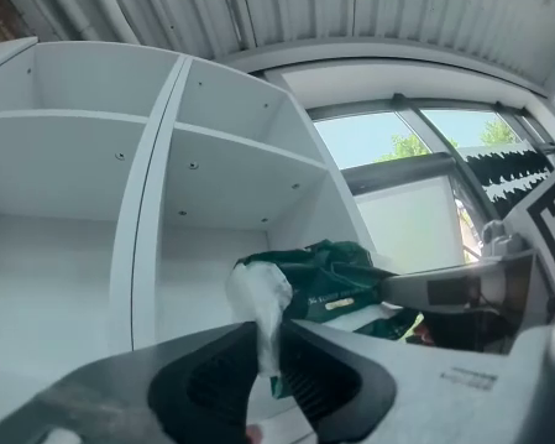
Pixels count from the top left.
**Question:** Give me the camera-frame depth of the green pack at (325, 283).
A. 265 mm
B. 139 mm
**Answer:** B

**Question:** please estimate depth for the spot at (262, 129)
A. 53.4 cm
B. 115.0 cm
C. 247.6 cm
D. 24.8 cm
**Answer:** A

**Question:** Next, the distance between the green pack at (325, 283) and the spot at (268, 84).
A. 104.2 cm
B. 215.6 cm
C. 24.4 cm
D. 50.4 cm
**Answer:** D

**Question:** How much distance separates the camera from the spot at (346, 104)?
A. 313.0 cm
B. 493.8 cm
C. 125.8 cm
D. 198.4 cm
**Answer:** C

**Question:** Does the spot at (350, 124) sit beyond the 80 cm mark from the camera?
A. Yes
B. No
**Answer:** A

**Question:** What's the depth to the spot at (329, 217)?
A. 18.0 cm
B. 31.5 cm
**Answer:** B

